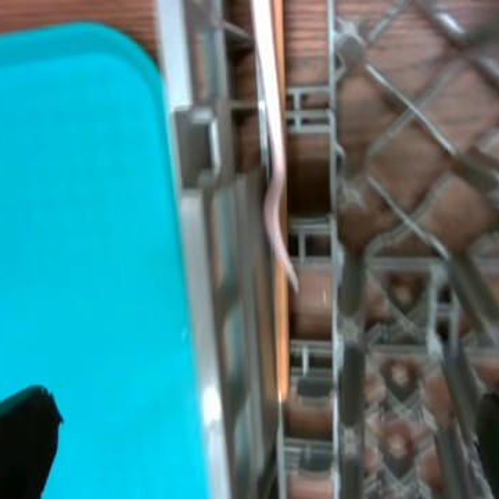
- finger alignment to the fork at pixel (273,180): right: 3 millimetres and up: 8 millimetres
